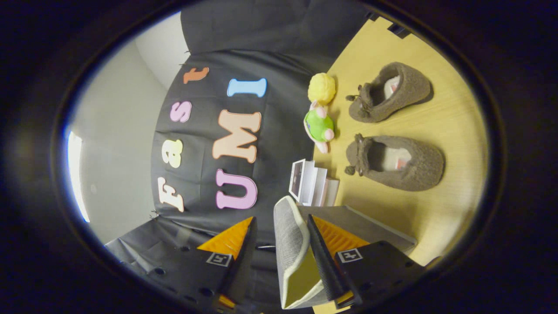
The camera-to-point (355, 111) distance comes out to 27 cm.
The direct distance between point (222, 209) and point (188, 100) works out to 107 cm.
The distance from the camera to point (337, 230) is 10 cm.
